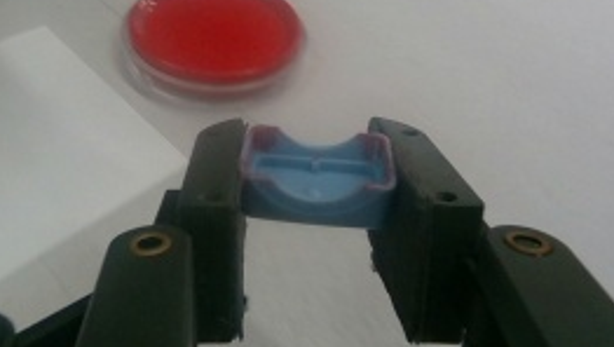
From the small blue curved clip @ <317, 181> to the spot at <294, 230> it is 0.096 meters.
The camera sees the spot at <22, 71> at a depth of 0.197 meters.
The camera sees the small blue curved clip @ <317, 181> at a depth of 0.078 meters.
